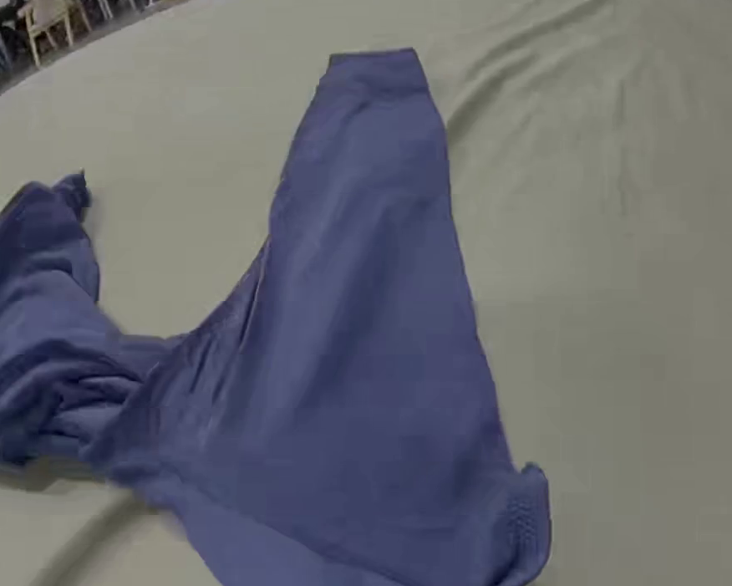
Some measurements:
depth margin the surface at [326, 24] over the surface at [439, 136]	250 millimetres.
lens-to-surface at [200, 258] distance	334 millimetres.
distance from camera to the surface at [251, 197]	364 millimetres.
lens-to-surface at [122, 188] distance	435 millimetres.
